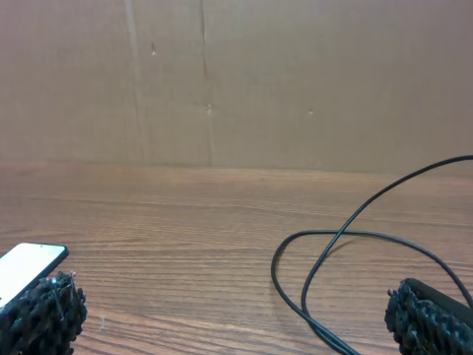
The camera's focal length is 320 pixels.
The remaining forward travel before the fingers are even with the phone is 21cm.
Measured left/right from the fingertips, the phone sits 26cm to the left.
